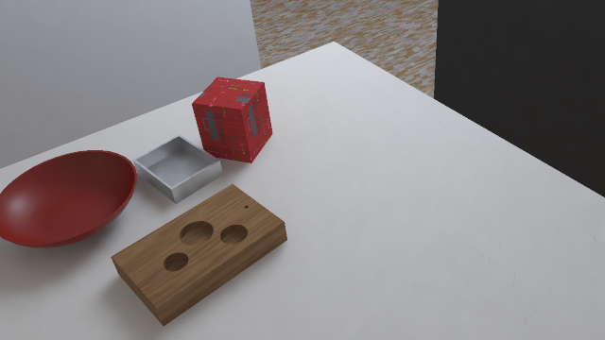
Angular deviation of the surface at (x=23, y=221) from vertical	56 degrees
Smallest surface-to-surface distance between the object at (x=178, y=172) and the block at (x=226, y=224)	0.05 metres
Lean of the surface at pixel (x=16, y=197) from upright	40 degrees
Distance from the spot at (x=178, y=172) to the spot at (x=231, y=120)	0.10 metres
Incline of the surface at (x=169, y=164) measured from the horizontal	0 degrees
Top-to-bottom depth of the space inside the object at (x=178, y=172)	0.02 metres
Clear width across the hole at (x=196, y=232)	0.04 metres
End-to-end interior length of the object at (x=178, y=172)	0.08 metres
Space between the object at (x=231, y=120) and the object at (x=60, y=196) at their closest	0.09 metres
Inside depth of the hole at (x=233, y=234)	0.01 metres
